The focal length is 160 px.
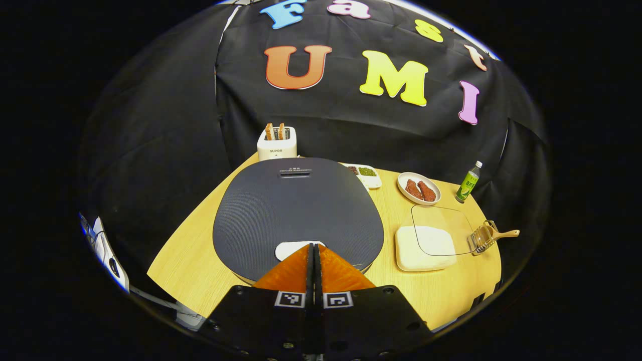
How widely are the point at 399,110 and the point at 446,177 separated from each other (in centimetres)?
48.9

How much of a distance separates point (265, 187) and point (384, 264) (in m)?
0.293

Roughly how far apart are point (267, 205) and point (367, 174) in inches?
19.19

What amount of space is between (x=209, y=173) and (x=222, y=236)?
0.779 m

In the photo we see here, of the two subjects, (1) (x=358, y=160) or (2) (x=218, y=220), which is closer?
(2) (x=218, y=220)

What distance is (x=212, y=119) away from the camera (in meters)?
0.613

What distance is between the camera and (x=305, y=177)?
0.225 meters

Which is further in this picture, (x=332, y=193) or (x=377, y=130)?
(x=377, y=130)

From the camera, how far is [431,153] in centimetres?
65.0

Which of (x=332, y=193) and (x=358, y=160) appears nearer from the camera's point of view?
(x=332, y=193)

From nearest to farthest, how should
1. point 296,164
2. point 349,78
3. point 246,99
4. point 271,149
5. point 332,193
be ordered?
point 332,193, point 296,164, point 271,149, point 349,78, point 246,99

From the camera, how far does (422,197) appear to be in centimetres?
47.3

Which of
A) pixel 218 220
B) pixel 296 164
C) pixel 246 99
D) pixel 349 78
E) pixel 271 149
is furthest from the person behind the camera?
pixel 246 99

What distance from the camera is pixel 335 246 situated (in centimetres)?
14.4

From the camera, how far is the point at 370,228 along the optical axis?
0.529 feet

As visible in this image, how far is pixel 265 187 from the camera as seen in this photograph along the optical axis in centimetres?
20.4

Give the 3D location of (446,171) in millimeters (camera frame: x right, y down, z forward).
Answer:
(688, -79, 666)

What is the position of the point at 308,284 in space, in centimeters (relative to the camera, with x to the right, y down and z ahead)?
(-0.7, 7.2, 8.3)

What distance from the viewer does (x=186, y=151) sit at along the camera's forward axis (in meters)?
0.551

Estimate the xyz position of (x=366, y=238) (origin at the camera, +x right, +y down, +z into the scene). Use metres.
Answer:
(0.049, 0.064, 0.152)

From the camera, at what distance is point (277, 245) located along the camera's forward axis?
0.461ft

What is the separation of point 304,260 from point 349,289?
0.049 metres

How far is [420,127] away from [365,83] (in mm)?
335
